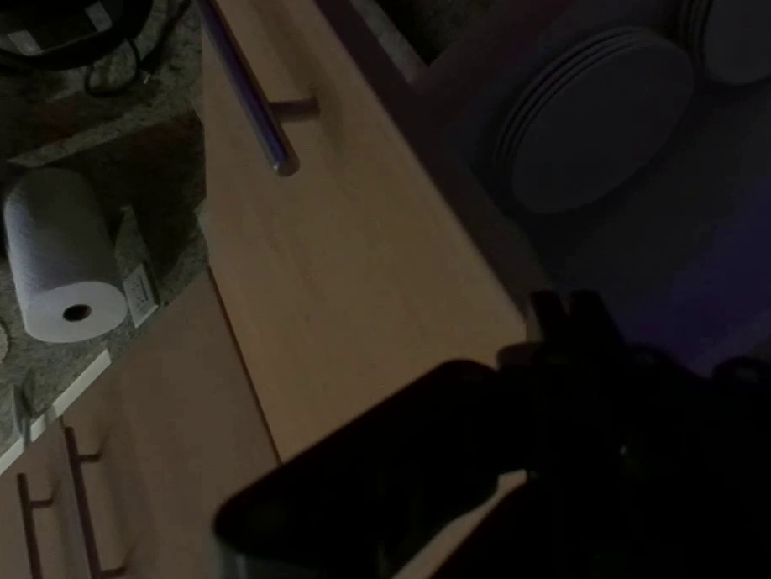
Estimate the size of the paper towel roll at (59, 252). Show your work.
Physical size ≈ 30.8 cm
Edge pixels: (40, 170), (81, 340)
Apparent size = √((81 − 40)² + (340 − 170)²) = 175 px
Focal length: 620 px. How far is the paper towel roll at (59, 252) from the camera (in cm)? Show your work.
Distance from the camera = focal length × physical size / apparent size = 620 × 30.8 / 175 = 109.1 cm
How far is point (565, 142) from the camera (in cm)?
60.5
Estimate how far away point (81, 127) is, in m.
1.056
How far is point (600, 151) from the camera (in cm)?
64.8
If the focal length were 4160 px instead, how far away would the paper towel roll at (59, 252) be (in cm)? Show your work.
Distance from the camera = focal length × physical size / apparent size = 4160 × 30.8 / 175 = 732.2 cm
